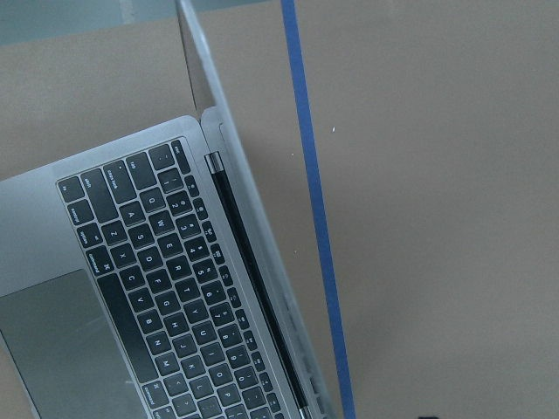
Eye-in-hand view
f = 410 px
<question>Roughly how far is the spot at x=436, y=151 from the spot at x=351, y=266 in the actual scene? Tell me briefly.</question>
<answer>Looks like 11.7 centimeters.</answer>
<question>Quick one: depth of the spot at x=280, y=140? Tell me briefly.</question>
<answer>Somewhere near 33.0 centimeters.</answer>
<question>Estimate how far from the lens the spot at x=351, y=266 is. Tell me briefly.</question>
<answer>It's 34.1 centimeters away.</answer>
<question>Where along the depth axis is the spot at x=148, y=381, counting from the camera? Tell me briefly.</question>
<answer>Approximately 33.0 centimeters.</answer>
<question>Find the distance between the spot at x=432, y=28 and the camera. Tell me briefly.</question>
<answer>It's 31.9 centimeters away.</answer>
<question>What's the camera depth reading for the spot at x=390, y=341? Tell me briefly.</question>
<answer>Its depth is about 34.7 centimeters.</answer>
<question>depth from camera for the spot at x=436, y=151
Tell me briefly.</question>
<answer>32.9 centimeters or so.</answer>
